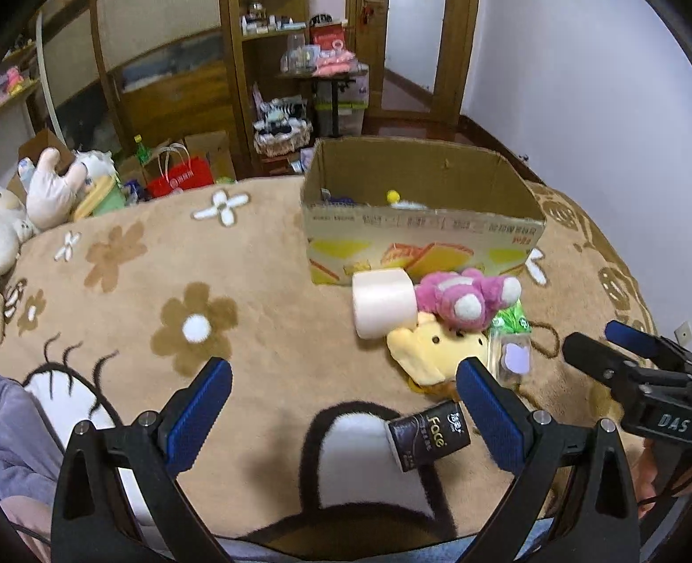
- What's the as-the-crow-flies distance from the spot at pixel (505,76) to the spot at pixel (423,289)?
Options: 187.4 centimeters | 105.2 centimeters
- 187.4 centimeters
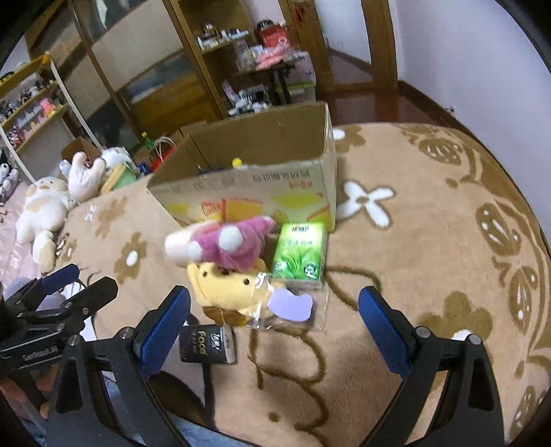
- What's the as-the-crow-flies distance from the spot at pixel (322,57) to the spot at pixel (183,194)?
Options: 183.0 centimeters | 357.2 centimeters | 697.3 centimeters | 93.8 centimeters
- 183.0 centimeters
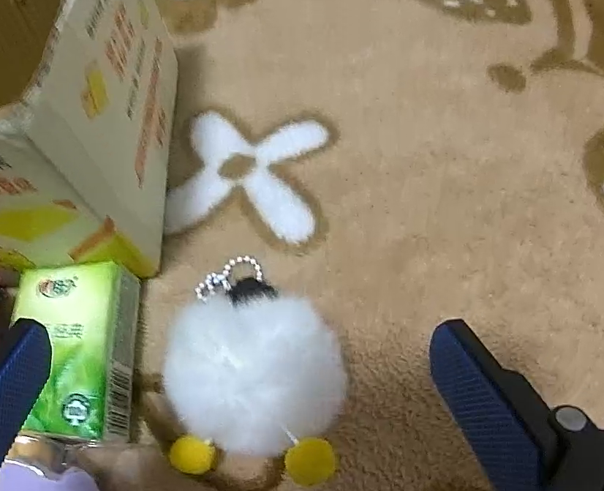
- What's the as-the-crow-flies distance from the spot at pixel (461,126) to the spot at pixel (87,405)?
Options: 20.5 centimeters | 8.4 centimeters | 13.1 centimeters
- 20.5 centimeters
